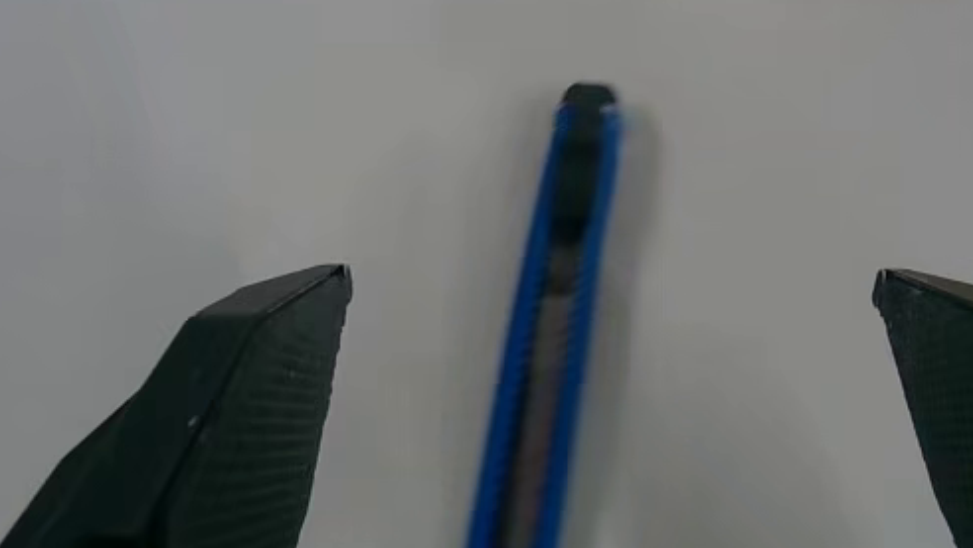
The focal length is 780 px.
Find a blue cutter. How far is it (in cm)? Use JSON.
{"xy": [513, 541], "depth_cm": 12.9}
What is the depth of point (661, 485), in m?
0.14
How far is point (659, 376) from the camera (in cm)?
14.8
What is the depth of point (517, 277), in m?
0.16
